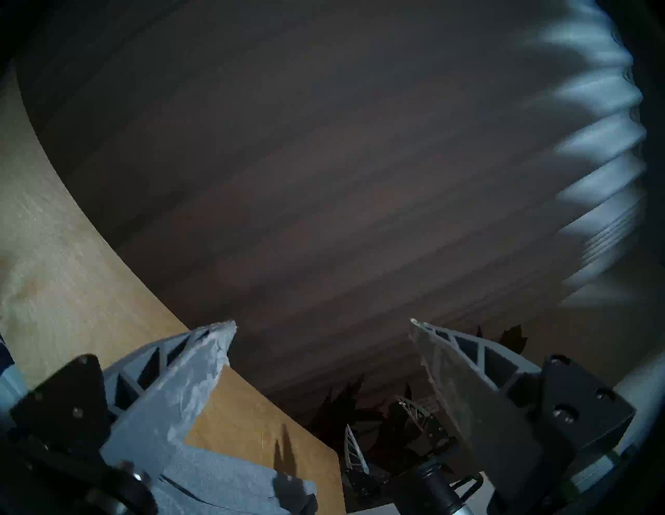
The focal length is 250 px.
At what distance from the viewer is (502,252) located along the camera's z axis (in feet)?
3.288

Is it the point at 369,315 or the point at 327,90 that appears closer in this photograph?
the point at 327,90

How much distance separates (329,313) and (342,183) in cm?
52.4

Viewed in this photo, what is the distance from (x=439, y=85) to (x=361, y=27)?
0.910 ft

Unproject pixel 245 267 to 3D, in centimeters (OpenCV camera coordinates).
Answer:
(-28.8, 4.1, 87.5)

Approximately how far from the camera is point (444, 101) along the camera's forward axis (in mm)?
695

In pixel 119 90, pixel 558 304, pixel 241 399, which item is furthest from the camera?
pixel 558 304

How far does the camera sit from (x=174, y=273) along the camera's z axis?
85.3cm

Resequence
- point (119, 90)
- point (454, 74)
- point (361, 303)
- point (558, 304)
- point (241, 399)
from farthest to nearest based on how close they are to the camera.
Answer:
point (558, 304), point (361, 303), point (454, 74), point (119, 90), point (241, 399)

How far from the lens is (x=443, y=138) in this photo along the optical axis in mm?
746

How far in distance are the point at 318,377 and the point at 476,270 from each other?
885 millimetres

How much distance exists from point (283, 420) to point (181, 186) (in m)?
0.678

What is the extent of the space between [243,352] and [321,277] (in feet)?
1.663

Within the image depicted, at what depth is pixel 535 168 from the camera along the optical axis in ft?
2.753

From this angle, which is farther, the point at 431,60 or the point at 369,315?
the point at 369,315

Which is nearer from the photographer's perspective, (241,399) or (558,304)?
(241,399)

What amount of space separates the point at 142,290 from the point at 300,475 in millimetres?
427

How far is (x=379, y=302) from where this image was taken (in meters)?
1.034

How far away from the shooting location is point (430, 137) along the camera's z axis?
742 millimetres

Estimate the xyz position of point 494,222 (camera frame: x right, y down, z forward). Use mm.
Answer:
(647, -129, 923)

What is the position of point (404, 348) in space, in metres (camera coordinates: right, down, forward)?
(0.375, 0.456, 1.208)

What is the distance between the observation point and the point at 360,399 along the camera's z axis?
48.81 inches

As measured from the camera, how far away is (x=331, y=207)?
2.645 feet
